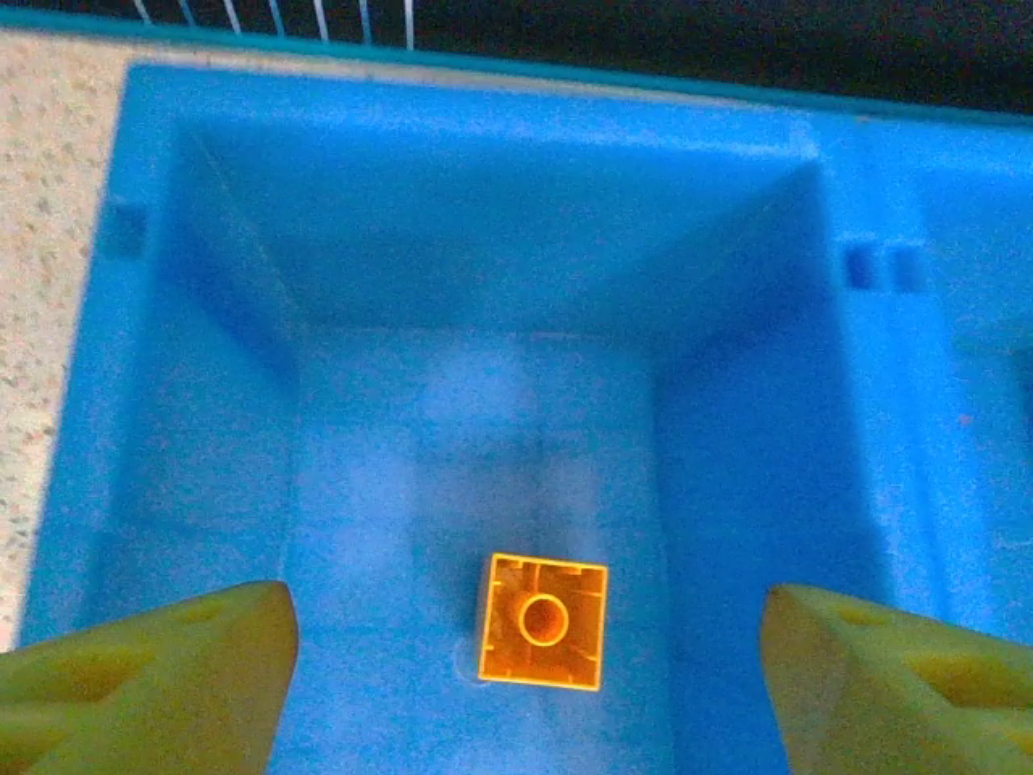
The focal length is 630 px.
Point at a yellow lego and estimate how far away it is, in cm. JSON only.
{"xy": [543, 606], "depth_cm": 17.3}
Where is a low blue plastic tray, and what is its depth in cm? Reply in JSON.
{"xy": [407, 331], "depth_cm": 22.5}
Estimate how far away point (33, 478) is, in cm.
20.3
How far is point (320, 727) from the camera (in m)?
0.19
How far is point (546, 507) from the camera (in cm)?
21.5
